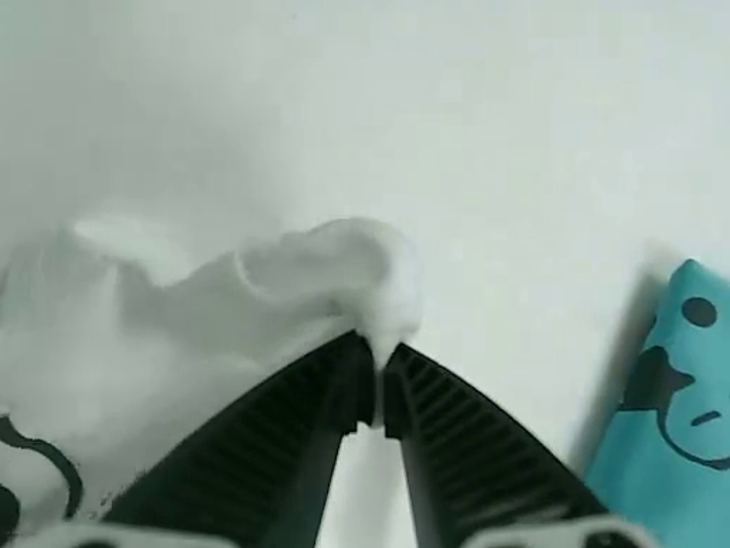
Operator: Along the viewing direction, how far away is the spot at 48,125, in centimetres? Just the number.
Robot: 21.0
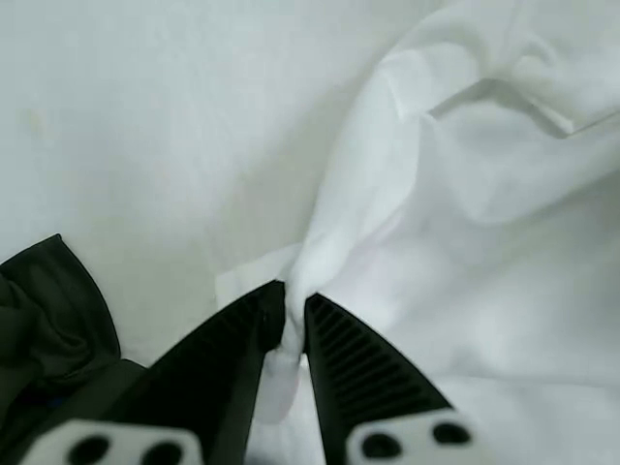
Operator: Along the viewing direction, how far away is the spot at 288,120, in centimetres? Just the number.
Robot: 21.5
